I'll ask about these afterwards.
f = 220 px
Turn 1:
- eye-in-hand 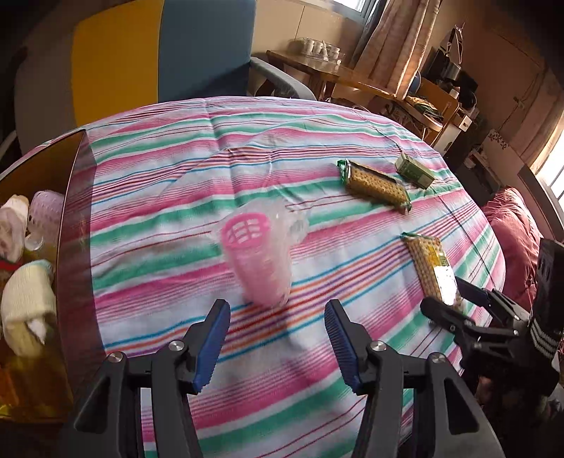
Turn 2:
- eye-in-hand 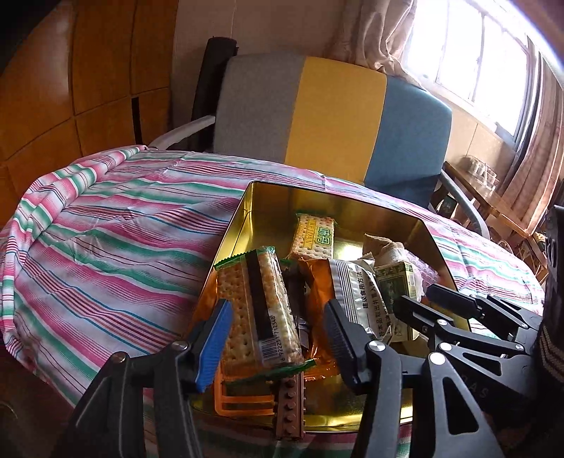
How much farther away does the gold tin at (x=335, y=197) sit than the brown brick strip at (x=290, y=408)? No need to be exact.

194 mm

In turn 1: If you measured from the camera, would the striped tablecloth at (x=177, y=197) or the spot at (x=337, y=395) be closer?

the spot at (x=337, y=395)

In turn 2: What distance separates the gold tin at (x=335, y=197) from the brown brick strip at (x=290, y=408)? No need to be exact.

260 mm

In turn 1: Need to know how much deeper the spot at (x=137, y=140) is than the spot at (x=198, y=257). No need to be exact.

61 mm

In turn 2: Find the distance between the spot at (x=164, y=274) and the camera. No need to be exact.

223 mm

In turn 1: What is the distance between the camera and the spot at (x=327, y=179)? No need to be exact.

245 mm

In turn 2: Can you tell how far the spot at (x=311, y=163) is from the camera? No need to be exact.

911 mm

